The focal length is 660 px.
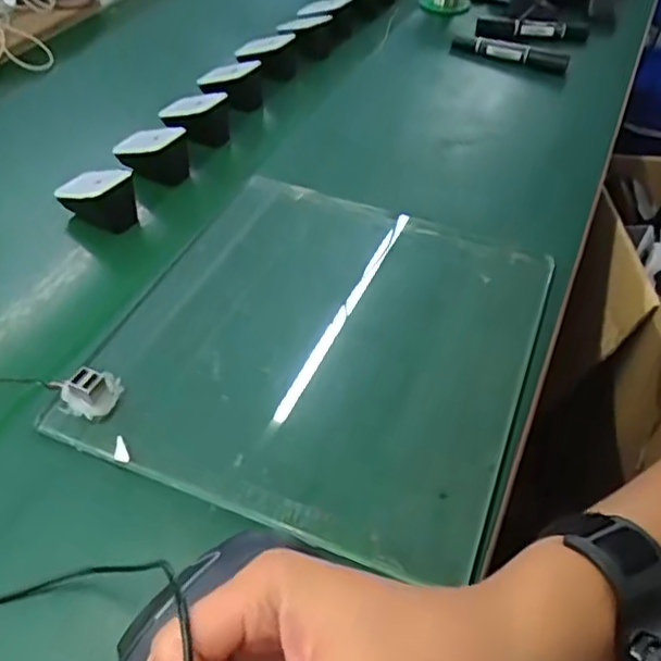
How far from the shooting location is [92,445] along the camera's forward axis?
0.40m

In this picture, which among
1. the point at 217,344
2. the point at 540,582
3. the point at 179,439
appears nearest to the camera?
the point at 540,582

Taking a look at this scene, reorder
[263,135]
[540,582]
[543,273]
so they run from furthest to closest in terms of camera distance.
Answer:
[263,135]
[543,273]
[540,582]

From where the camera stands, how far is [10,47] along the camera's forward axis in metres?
0.79

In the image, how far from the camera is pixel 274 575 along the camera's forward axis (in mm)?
237

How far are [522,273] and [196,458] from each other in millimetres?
292

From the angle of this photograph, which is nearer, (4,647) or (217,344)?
(4,647)

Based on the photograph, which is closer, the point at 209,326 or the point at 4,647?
the point at 4,647

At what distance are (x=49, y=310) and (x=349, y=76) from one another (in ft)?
1.66

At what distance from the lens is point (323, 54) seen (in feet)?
2.69

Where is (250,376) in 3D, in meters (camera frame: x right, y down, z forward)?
(-0.054, 0.031, 0.443)

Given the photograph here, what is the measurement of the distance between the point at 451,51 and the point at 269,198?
0.40m

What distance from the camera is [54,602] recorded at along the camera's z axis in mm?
337

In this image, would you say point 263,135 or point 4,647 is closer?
point 4,647

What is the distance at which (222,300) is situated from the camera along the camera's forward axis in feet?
1.59

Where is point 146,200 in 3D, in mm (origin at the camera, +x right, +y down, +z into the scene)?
(-174, -122, 622)

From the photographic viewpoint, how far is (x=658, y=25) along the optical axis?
50.97 inches

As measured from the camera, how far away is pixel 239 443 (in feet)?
1.33

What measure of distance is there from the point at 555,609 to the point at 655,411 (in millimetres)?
401

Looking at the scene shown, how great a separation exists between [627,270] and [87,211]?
506 mm

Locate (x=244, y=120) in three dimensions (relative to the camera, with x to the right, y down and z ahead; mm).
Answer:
(-94, -230, 719)

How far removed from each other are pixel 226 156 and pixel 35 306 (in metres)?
0.27

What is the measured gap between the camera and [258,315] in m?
0.47
